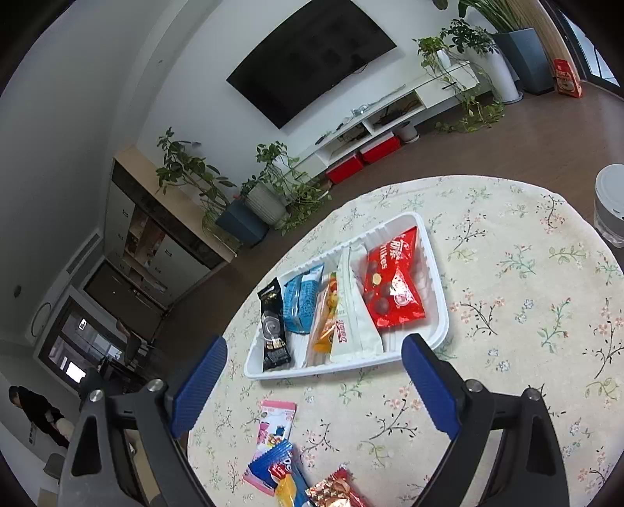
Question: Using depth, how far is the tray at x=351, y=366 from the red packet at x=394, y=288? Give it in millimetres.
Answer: roughly 84 mm

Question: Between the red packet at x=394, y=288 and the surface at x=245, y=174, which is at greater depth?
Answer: The surface at x=245, y=174 is the more distant one.

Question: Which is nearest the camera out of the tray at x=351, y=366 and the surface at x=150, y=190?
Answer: The tray at x=351, y=366 is nearer the lens.

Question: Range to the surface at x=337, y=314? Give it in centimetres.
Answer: About 24.4 cm.

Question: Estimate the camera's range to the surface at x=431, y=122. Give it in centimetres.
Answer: Roughly 155.1 cm from the viewpoint.

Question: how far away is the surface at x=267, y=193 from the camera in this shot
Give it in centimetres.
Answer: Roughly 224.5 cm from the viewpoint.

